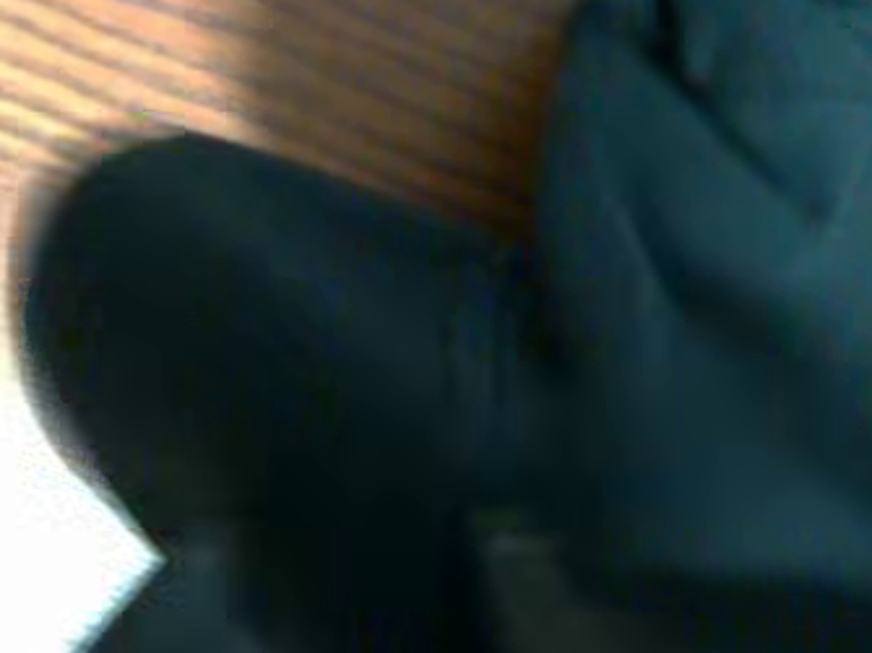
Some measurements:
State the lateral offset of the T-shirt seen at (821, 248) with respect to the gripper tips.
right: 134 mm
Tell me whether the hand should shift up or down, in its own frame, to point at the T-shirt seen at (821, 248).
down
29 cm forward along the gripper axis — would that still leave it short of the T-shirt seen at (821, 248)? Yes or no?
no
